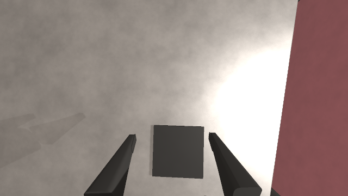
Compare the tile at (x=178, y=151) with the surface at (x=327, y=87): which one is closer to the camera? tile at (x=178, y=151)
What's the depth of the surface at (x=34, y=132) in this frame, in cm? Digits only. 34.6
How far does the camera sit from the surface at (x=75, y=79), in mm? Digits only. 348
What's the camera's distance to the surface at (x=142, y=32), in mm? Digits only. 345
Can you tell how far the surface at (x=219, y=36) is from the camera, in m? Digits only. 0.337
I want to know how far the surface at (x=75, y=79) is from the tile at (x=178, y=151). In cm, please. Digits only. 26.8
